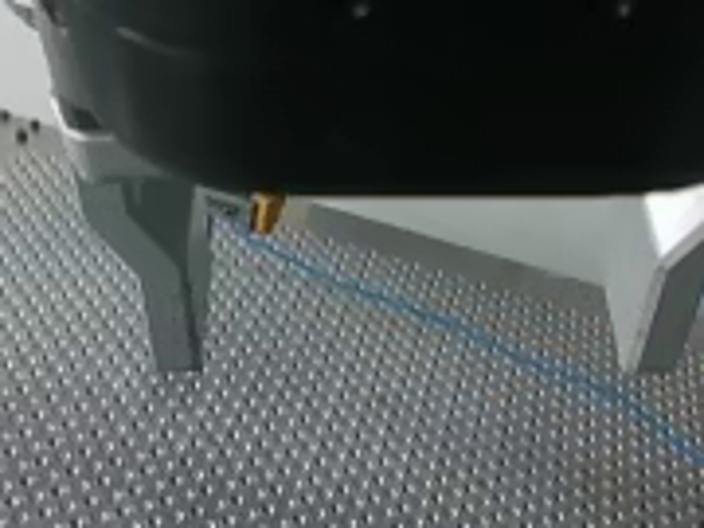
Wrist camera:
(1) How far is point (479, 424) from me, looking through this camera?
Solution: 852mm from the camera.
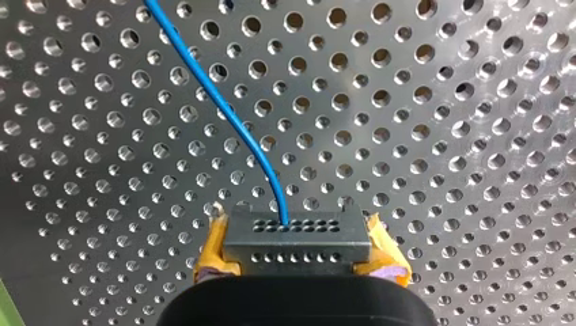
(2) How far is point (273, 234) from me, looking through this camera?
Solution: 126mm from the camera.
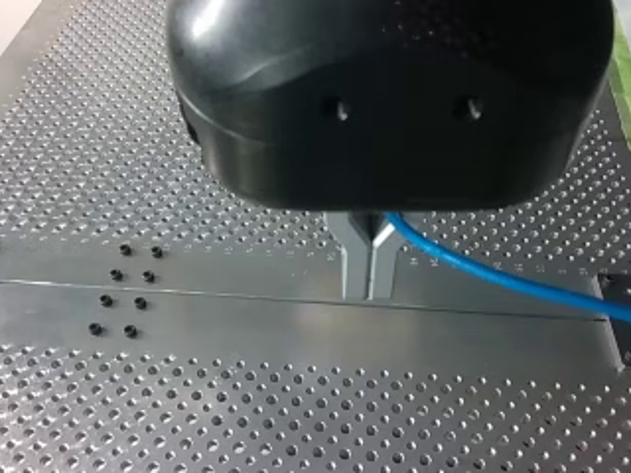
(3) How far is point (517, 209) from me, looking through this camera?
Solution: 620mm from the camera.
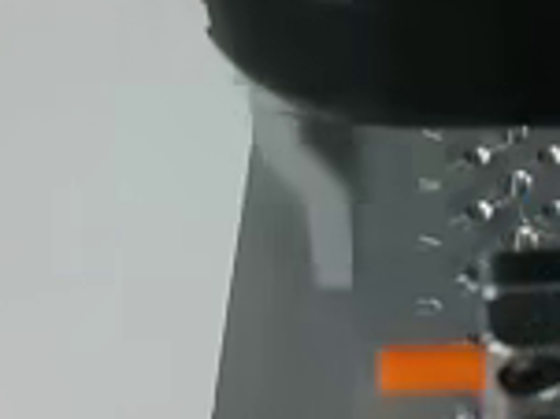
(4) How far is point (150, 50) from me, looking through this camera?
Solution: 379mm from the camera.
